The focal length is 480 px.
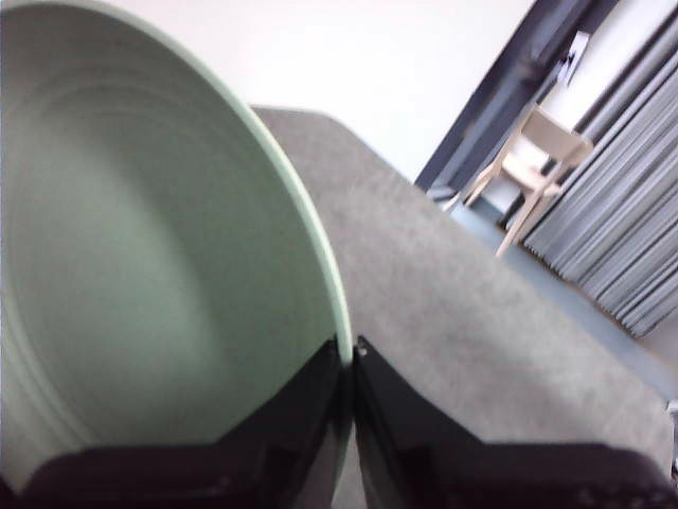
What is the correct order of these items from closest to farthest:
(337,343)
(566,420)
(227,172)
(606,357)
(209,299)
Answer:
(337,343), (227,172), (209,299), (566,420), (606,357)

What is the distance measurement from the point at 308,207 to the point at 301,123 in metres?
0.776

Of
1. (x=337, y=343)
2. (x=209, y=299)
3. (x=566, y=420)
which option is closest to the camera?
(x=337, y=343)

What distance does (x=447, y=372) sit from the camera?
52.3cm

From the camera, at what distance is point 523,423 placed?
20.42 inches

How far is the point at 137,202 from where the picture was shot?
0.554ft

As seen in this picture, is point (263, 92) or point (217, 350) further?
point (263, 92)

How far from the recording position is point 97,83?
15.0 centimetres

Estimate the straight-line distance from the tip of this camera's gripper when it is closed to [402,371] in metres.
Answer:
0.372

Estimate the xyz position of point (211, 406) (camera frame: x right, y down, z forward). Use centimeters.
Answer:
(-5.0, 5.6, 17.9)

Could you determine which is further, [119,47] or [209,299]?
[209,299]

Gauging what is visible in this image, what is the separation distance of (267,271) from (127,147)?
0.063m

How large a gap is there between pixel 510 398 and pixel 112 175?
0.494 m

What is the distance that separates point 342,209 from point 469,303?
0.220 metres

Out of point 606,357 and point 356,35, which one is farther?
point 356,35

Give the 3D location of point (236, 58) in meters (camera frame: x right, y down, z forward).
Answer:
(-0.162, -0.289, 0.712)

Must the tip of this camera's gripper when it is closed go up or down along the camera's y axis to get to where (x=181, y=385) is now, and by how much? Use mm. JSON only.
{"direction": "down", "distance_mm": 23}

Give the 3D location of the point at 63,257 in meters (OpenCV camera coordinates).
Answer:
(-0.106, 0.001, 0.181)

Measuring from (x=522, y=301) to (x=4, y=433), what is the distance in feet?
2.242

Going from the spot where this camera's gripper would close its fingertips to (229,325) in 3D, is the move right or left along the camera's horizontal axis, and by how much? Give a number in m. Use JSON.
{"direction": "left", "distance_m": 0.042}

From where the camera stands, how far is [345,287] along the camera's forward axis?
1.808 ft

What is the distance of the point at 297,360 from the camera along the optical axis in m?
0.155

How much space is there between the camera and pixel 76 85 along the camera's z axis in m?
0.152

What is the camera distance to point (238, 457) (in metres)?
0.056

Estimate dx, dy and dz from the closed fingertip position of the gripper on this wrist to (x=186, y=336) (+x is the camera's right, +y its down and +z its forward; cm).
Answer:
(-5.9, 0.3, 4.7)

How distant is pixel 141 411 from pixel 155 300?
4.7 cm

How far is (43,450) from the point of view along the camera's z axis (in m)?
0.192
